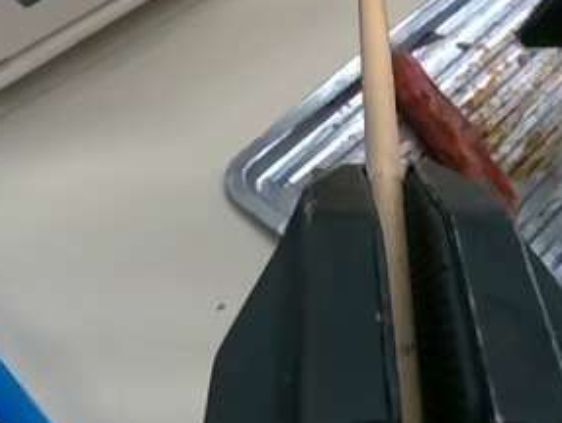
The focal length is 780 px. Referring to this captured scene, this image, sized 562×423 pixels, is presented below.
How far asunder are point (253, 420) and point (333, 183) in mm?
31

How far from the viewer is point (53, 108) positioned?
342 millimetres

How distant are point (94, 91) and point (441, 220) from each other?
11.47 inches

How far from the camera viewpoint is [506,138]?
1.006 ft

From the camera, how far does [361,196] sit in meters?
0.083

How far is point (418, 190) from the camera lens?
88mm

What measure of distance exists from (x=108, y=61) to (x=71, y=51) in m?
0.020

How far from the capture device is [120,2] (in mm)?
361

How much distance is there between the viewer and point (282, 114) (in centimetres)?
32.7

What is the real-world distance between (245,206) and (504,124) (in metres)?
0.110

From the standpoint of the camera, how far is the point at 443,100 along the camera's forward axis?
12.18 inches

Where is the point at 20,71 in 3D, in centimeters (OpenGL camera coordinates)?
(-11.5, 6.3, -34.7)

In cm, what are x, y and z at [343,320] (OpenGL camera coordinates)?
(0.5, -0.9, -6.7)

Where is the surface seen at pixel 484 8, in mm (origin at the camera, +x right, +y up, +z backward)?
(96, 96, -355)

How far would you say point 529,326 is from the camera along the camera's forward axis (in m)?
0.066

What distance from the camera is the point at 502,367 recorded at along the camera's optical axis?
0.062 meters
